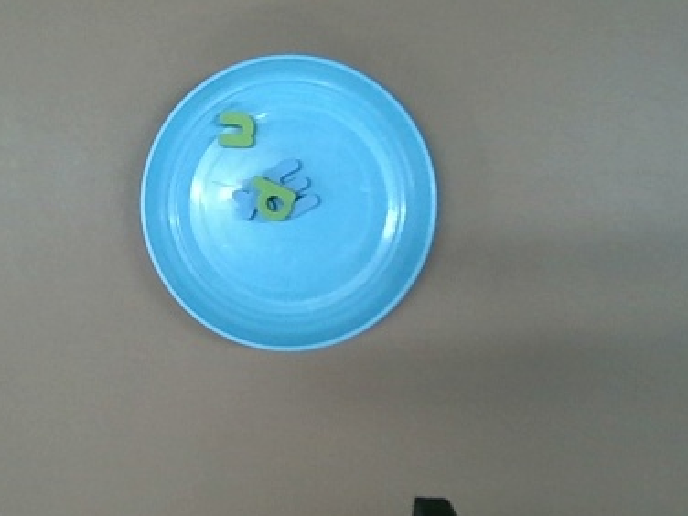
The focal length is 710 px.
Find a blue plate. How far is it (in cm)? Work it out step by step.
Position in the image: (288, 193)
Endpoints: (141, 203), (436, 203)
Apparent span = 436 − 141 = 295 px
Real span ≈ 19.8 cm
Depth = focal length × real span ÷ apparent span = 710 × 19.8 ÷ 295 = 47.7 cm
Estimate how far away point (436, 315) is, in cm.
50.4
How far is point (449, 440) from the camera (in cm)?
51.1
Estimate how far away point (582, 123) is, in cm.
48.9
